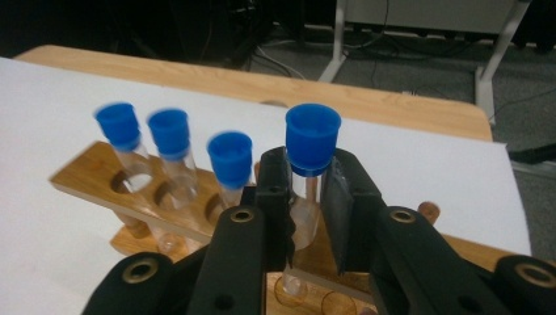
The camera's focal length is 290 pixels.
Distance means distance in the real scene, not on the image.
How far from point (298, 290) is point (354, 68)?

1.63 m

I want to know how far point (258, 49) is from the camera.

1.92 m

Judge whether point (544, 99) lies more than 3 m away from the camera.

no

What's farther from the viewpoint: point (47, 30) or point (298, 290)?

point (47, 30)

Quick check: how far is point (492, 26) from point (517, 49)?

0.56 m

